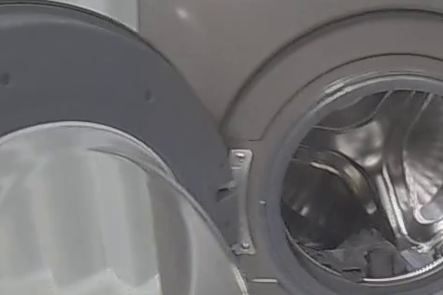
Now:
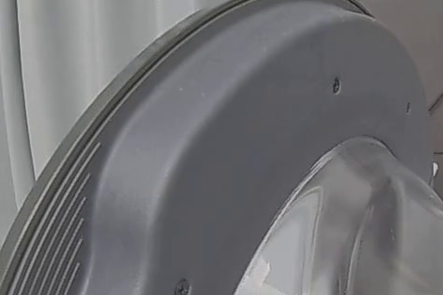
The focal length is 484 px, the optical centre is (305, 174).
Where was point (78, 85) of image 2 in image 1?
hidden
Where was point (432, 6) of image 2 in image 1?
[227, 1]
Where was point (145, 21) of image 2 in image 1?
hidden
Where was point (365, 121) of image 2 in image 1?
[67, 108]
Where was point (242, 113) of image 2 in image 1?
out of view
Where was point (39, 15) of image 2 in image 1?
out of view
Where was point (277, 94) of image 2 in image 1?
out of view
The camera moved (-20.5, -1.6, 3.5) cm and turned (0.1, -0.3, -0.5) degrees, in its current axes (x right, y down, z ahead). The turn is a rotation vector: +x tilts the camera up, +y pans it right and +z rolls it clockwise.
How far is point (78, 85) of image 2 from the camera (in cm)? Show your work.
In image 1: hidden, so can't triangulate
Depth ≈ 102.3 cm
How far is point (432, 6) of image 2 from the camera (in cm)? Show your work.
In image 1: (227, 1)
Lens distortion: too large to triangulate
Depth ≈ 45.8 cm
